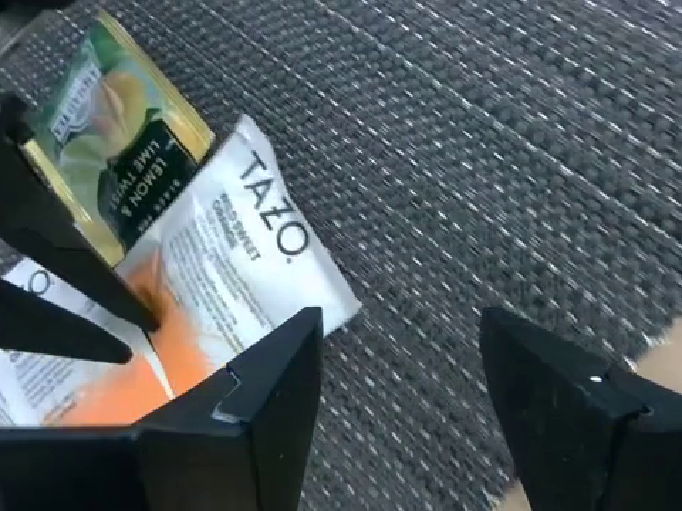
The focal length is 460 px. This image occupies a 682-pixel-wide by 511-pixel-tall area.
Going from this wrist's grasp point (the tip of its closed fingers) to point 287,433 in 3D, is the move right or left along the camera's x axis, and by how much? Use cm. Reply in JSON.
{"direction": "left", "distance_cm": 2.6}

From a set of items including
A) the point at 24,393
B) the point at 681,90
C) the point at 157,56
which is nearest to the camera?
the point at 681,90

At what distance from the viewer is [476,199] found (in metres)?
0.120

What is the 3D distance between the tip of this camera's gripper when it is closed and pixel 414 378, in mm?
24

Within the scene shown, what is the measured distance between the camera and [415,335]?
12.7cm

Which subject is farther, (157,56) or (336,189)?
(157,56)

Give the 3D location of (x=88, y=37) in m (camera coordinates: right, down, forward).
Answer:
(-0.094, -0.081, 0.177)

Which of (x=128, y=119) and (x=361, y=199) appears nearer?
(x=361, y=199)

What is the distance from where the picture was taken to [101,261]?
5.77 inches

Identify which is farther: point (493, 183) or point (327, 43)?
point (327, 43)

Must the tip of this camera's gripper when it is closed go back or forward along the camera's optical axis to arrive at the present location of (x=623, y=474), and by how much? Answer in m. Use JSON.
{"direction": "back", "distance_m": 0.051}

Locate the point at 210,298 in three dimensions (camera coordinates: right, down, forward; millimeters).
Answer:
(-42, 14, 154)

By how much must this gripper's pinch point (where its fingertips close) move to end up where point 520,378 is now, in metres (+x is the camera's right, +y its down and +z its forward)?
(0.017, 0.005, -0.024)

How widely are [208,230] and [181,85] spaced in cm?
5.1

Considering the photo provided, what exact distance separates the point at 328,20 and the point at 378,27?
0.017 metres

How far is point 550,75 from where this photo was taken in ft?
0.371

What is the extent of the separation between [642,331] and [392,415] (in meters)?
0.067

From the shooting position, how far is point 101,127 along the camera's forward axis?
0.570ft

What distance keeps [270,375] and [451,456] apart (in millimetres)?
74

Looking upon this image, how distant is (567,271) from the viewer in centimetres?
11.1

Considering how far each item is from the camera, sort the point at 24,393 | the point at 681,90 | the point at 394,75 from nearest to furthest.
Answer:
the point at 681,90
the point at 394,75
the point at 24,393

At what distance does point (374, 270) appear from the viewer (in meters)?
0.132

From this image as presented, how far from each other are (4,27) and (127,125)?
47 mm

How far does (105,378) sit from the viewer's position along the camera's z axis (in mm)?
171

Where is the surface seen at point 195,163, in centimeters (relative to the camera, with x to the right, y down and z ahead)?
(-4.8, -3.0, 15.7)

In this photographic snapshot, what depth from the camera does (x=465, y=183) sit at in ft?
0.399

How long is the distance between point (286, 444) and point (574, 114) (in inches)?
3.93
